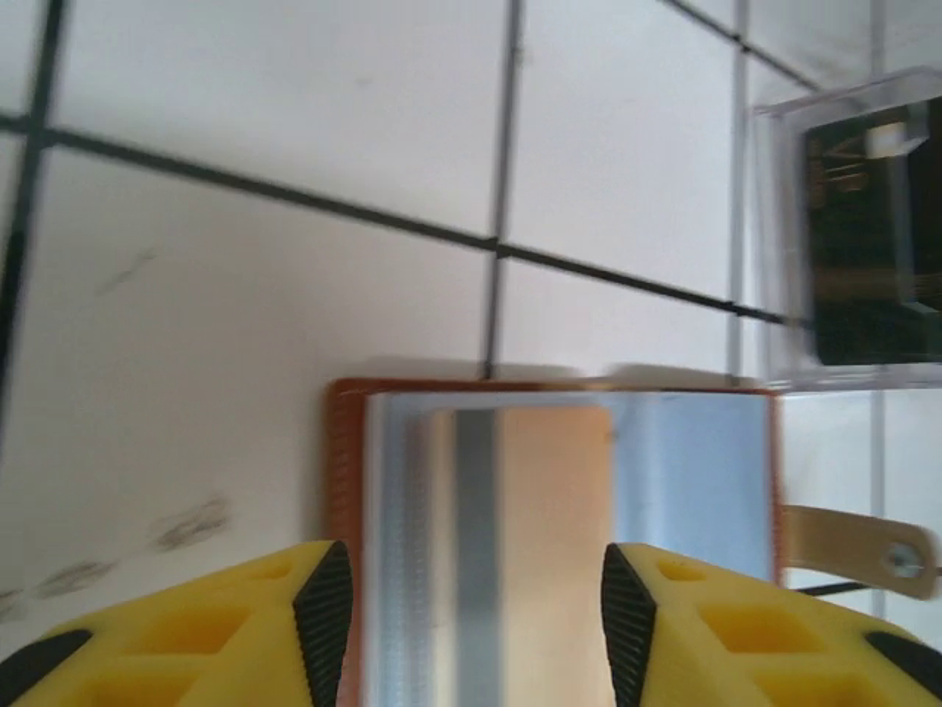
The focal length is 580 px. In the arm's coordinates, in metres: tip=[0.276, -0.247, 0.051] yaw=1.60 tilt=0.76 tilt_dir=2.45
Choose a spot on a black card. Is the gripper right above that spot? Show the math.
Black card: pixel (869, 236)
Going straight down, the gripper lands at: (384, 528)
Gap right in the picture ≈ 0.173 m
Gap up in the picture ≈ 0.086 m
Picture right, in the arm's axes = (cos(yaw), sin(yaw)) = (cos(1.60), sin(1.60)) = (-0.029, 1.000)
Picture up, in the arm's axes = (-sin(yaw), cos(yaw)) = (-1.000, -0.029)
Move = gap right * picture right + gap up * picture up = 0.173 * (-0.029, 1.000) + 0.086 * (-1.000, -0.029) = (-0.091, 0.171) m
Goal = tip + move = (0.276, -0.247) + (-0.091, 0.171) = (0.185, -0.076) m
Length of the move = sqrt((-0.091)^2 + 0.171^2) = 0.194 m
Lined up (within 0.02 m)? 0.194 >= 0.02, so no
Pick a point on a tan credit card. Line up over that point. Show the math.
Tan credit card: pixel (552, 545)
Going straight down, the gripper lands at: (384, 528)
Gap right in the picture ≈ 0.043 m
Gap up in the picture ≈ -0.008 m
Picture right, in the arm's axes = (cos(yaw), sin(yaw)) = (cos(1.60), sin(1.60)) = (-0.029, 1.000)
Picture up, in the arm's axes = (-sin(yaw), cos(yaw)) = (-1.000, -0.029)
Move = gap right * picture right + gap up * picture up = 0.043 * (-0.029, 1.000) + (-0.008) * (-1.000, -0.029) = (0.007, 0.043) m
Goal = tip + move = (0.276, -0.247) + (0.007, 0.043) = (0.283, -0.204) m
Length of the move = sqrt(0.007^2 + 0.043^2) = 0.044 m
Already lined up (within 0.02 m)? 0.044 >= 0.02, so no
